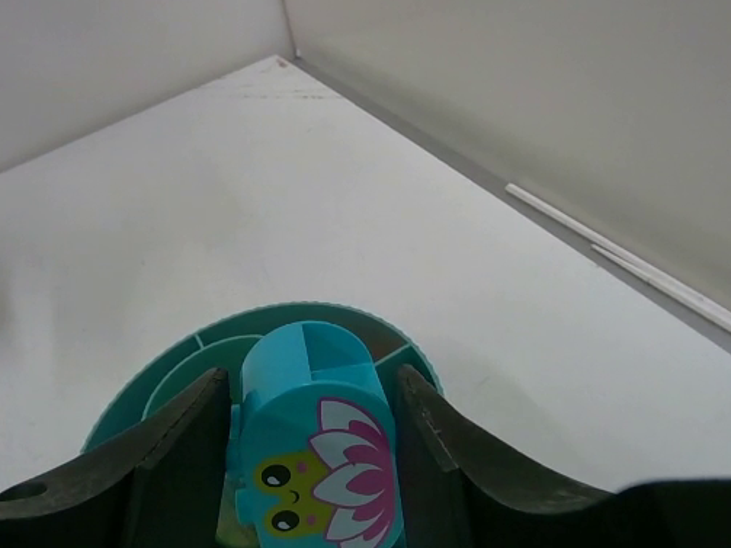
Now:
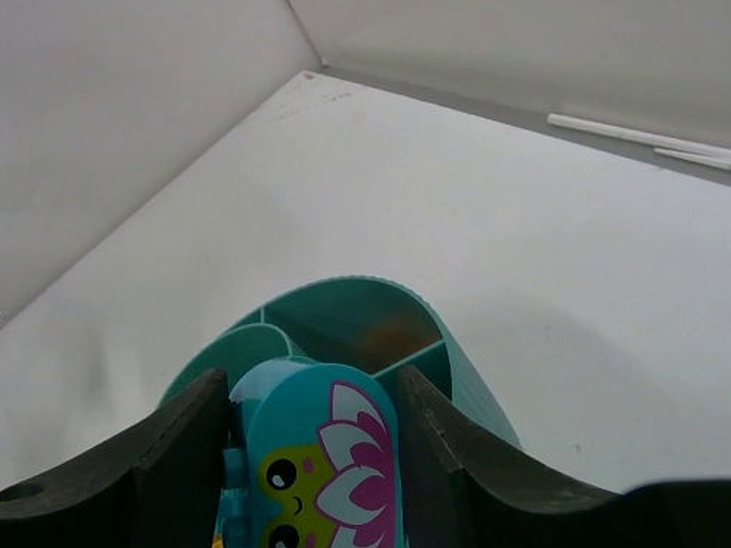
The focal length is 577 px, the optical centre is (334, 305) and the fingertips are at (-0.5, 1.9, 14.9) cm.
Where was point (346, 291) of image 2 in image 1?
[319, 315]
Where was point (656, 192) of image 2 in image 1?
[590, 286]
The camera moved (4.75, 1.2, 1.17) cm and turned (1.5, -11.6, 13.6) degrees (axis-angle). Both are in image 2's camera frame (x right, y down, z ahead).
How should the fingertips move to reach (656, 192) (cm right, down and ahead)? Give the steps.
Same point in image 1: (590, 286)
Lens distortion: small
With the camera's turn undone = (590, 286) rotated by (-1.5, 11.6, -13.6) degrees = (732, 218)
Parallax in x = 732 − 656 = 76 px
Pixels from centre = 732 − 334 = 398 px
Depth = (focal length × move right − pixels from centre × move ahead) ÷ parallax = (577 × 4.75 − 398 × 1.17) ÷ 76 = (2740.75 − 465.66) ÷ 76 = 2275.09 ÷ 76 = 29.9 cm
Right of the camera ≈ 16.9 cm
Down from the camera ≈ -5.9 cm
Offset = (right, down, depth) − fingertips = (16.9, -5.9, 29.9) − (-0.5, 1.9, 14.9) = (17.4, -7.8, 15.0) cm
Between the fingers? no
